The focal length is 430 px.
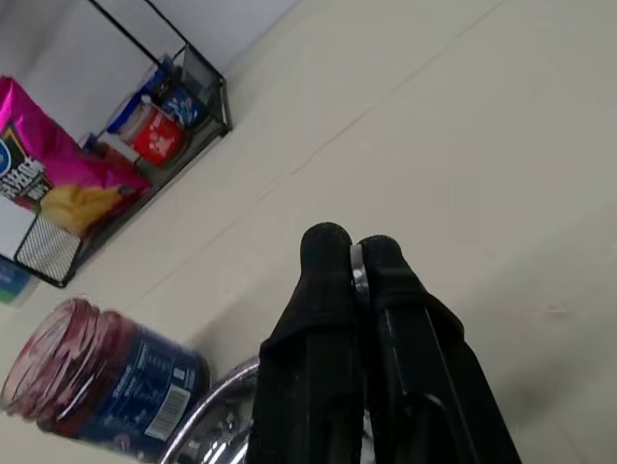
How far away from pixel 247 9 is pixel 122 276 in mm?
389

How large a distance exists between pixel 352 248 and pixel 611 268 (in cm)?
9.5

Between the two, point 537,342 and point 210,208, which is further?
point 210,208

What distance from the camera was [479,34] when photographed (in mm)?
254

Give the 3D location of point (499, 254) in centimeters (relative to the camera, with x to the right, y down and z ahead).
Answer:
(7.2, 0.9, 16.1)

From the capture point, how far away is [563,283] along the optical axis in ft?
0.46

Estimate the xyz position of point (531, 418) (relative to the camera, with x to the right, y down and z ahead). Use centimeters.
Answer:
(6.4, 5.3, 12.2)

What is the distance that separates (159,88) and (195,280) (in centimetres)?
27.7

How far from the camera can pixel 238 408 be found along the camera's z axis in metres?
0.18

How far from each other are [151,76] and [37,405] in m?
0.40

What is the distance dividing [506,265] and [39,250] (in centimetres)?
54.5

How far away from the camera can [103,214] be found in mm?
523

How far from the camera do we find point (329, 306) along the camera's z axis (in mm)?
69

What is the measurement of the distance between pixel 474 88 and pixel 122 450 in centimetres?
25.5

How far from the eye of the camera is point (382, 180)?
0.23 meters

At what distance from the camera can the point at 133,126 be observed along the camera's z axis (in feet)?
1.56

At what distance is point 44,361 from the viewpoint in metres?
0.18

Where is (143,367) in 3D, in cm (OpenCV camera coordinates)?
(-7.5, 6.2, 19.5)

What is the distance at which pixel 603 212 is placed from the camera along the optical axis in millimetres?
145

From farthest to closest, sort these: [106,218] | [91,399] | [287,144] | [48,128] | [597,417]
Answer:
[106,218]
[48,128]
[287,144]
[91,399]
[597,417]

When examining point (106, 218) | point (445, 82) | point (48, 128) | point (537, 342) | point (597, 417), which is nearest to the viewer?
point (597, 417)

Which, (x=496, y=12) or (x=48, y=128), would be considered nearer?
(x=496, y=12)

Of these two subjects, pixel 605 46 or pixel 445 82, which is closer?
pixel 605 46
